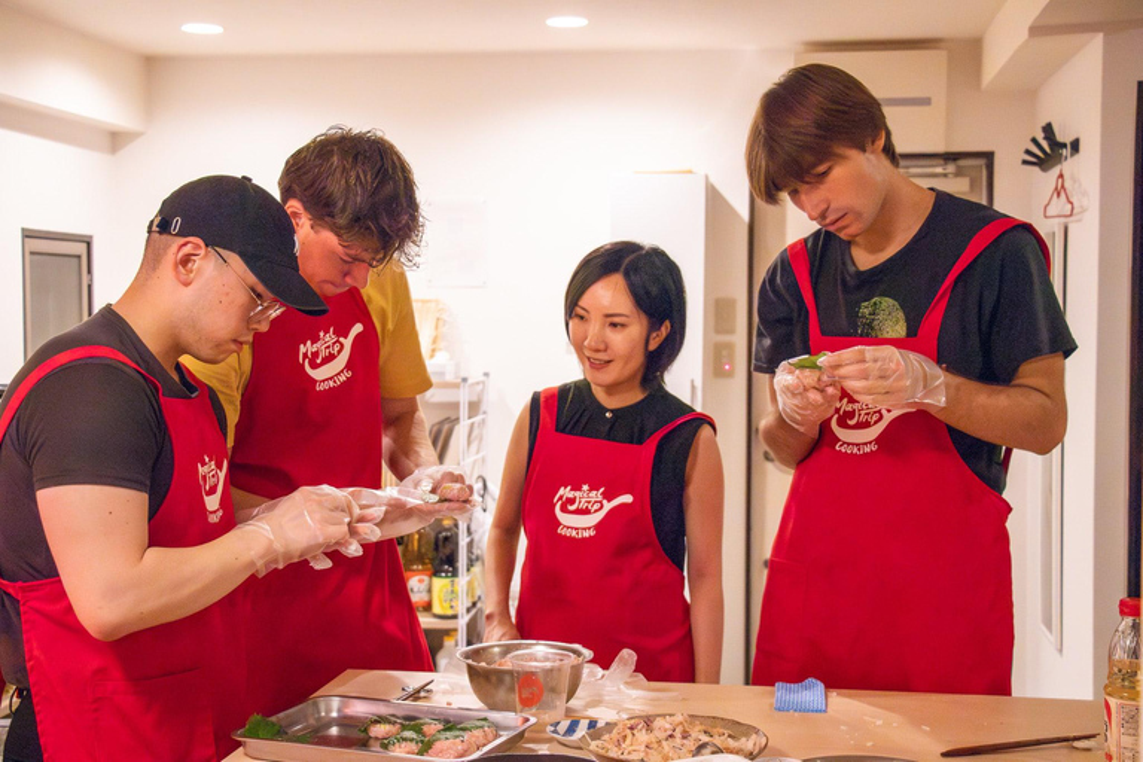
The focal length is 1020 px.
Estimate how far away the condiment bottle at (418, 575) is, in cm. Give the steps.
Edge pixels: (417, 531), (418, 611)
Physical span ≈ 34.4 cm
Apparent span = √((418 - 417)² + (611 - 531)²) = 80 px
Depth = focal length · physical span / apparent span = 1020 · 34.4 / 80 = 438.6 cm
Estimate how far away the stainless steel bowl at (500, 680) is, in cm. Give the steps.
Edge pixels: (463, 666), (591, 655)
Physical span ≈ 19.4 cm
Apparent span = √((591 - 463)² + (666 - 655)²) = 128 px
Depth = focal length · physical span / apparent span = 1020 · 19.4 / 128 = 154.6 cm
